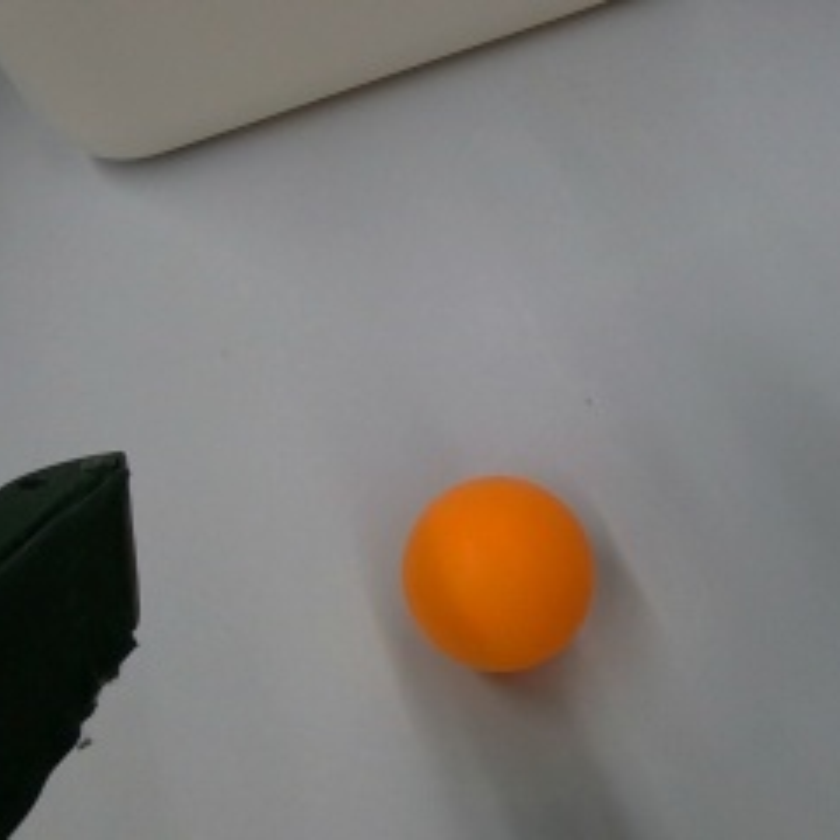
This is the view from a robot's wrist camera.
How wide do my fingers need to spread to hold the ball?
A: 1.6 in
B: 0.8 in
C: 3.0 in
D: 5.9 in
A
